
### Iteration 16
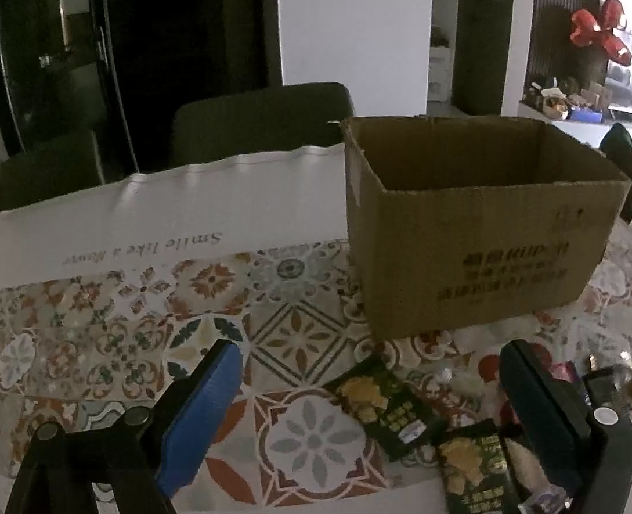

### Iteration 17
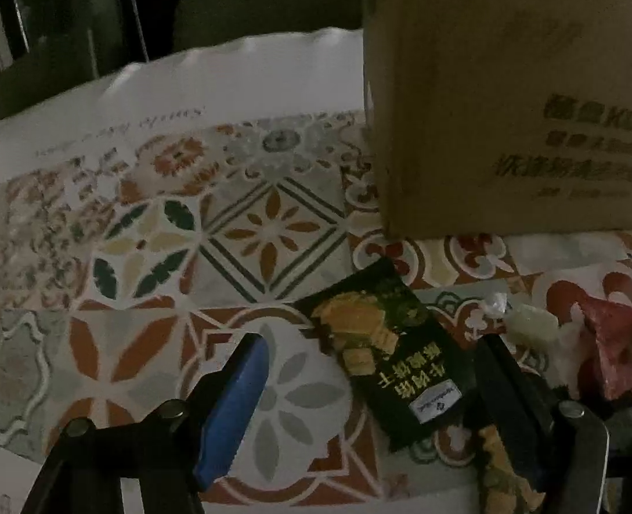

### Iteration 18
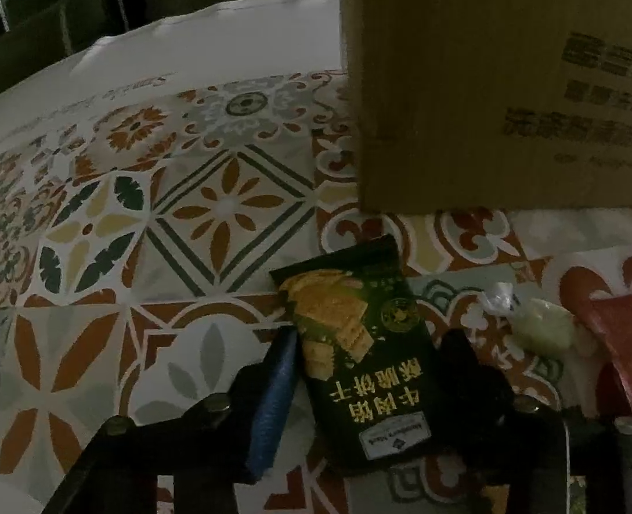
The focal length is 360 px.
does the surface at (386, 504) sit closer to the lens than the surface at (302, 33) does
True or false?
True

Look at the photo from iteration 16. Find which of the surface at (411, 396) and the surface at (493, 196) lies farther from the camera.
The surface at (411, 396)

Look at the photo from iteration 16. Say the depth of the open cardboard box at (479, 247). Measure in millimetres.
Around 238 mm

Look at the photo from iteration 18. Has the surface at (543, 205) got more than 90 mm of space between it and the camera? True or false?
True

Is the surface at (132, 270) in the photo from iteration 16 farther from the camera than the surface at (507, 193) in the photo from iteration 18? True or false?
True

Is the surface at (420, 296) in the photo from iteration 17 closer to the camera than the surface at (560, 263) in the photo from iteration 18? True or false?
False

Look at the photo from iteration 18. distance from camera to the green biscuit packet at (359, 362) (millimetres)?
Around 111 mm

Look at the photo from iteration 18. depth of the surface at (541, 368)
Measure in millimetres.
Around 111 mm

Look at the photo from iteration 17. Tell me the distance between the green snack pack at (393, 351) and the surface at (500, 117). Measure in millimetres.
Around 109 mm

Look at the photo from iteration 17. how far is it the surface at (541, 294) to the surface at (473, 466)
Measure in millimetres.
Around 100 mm

